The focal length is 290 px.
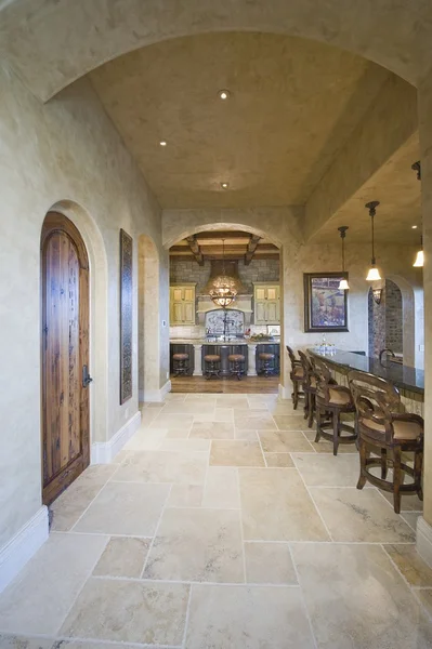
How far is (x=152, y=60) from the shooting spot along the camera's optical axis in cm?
230

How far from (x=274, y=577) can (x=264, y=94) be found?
3.63 m

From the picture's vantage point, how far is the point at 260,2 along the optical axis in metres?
1.47

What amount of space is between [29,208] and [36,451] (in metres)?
1.53

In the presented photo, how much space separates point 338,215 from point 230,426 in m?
3.16

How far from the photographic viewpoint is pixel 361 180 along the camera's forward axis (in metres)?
3.00

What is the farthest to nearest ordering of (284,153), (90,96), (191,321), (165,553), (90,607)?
(191,321), (284,153), (90,96), (165,553), (90,607)

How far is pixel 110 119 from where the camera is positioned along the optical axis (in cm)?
300

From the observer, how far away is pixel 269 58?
2281 mm

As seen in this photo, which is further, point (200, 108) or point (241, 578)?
point (200, 108)

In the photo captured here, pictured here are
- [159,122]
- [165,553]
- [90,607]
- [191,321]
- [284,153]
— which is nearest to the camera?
[90,607]

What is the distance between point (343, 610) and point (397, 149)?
10.0 feet

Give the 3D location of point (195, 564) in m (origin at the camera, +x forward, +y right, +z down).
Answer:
(1.71, -0.12, 1.40)

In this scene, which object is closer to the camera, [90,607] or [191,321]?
[90,607]

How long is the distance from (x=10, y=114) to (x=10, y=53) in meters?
0.29

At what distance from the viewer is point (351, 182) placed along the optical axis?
128 inches

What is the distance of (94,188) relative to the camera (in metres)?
2.74

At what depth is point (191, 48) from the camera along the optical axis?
7.18ft

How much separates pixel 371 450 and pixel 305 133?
3341 mm

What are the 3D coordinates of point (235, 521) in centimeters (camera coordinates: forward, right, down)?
(208, 14, 140)

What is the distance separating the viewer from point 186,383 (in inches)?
275

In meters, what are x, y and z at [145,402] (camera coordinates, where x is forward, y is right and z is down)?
(5.18, -1.24, 1.39)

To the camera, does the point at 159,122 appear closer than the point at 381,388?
No
